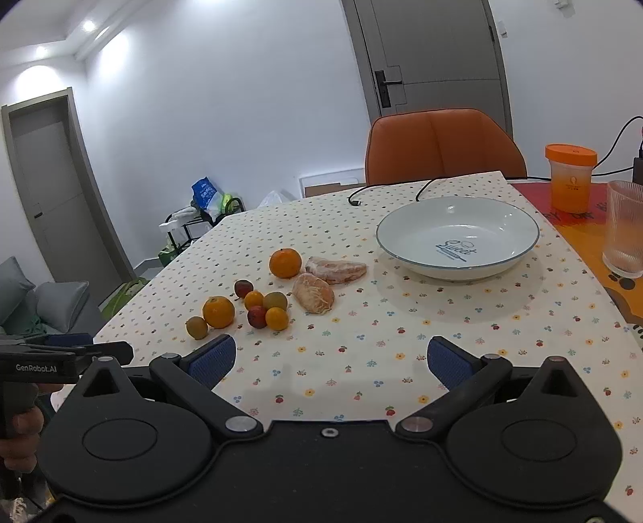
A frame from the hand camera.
Query: In an upside-down mirrored copy of this picture, flipped only top to bottom, which half holds the white bowl seen at <454, 238>: right or left?
[A] right [B] left
Result: A
Query: Suppose the small orange round fruit seen at <284, 260> gets carried past the orange-lidded cup to its far side. Would it go left or right across the image?
[A] right [B] left
Result: A
Query: Would nudging the small orange round fruit seen at <284, 260> rightward in the camera's view give it more room from the orange-lidded cup?
[A] no [B] yes
Result: A
Query: Does the left side of the frame lie nearer to the white bowl seen at <454, 238> than the right side does?
[A] no [B] yes
Result: A
